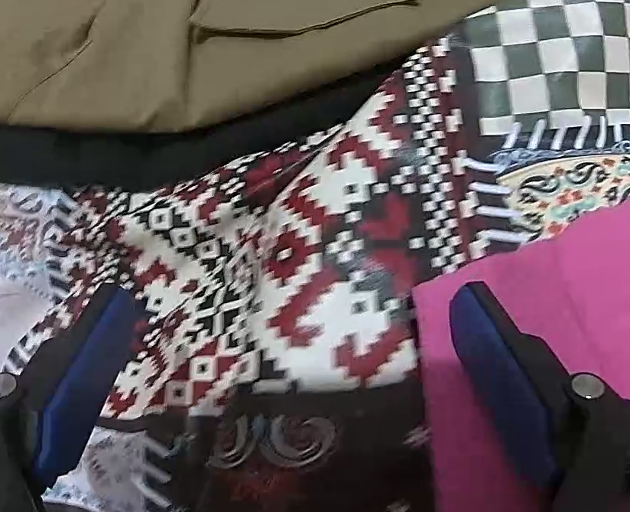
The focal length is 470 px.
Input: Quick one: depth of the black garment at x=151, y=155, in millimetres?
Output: Close to 218 millimetres.
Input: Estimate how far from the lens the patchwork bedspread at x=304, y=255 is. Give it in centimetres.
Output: Its depth is about 14.6 centimetres.
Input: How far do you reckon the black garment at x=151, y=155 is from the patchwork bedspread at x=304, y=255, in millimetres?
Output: Around 116 millimetres, point to point.
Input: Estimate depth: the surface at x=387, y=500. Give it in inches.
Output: Approximately 4.2 inches.
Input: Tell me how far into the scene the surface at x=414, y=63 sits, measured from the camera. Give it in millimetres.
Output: Depth: 165 millimetres.
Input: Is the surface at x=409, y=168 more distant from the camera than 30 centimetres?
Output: No.
